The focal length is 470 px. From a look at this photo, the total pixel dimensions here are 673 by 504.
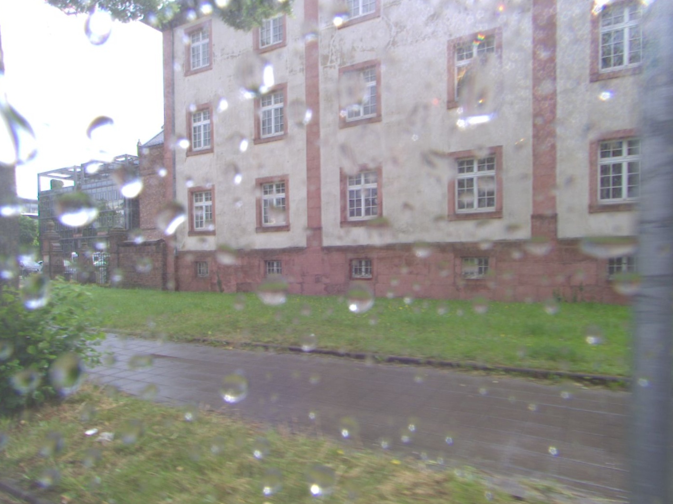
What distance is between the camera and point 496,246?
1404 centimetres

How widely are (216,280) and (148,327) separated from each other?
416 inches

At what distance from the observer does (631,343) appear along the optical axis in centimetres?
655

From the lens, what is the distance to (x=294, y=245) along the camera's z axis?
1750 cm

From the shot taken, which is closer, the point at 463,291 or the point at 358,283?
the point at 463,291

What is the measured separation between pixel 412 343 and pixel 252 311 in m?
4.87

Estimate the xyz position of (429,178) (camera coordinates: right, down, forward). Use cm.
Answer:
(290, -221, 1509)

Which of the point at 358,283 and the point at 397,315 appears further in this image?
the point at 358,283

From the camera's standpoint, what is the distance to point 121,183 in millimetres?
70108

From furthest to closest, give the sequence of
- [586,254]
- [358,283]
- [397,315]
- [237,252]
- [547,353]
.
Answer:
[237,252] > [358,283] > [586,254] > [397,315] > [547,353]

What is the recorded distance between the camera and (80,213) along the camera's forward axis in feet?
253

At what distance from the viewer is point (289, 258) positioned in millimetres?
17544

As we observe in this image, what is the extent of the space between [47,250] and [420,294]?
70.3ft

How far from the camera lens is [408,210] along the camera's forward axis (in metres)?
15.4

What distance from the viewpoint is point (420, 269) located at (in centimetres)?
1513

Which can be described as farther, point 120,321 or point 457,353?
point 120,321

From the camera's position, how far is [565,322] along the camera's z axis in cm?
821

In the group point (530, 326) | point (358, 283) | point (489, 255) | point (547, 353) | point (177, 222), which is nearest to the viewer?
point (547, 353)

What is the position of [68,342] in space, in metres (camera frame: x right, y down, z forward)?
(-2.76, 0.89, 4.65)

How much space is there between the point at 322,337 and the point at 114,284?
60.3 feet

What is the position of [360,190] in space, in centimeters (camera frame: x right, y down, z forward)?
(82, -204, 1640)

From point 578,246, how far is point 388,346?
8758mm

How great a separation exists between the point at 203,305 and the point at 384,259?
647cm
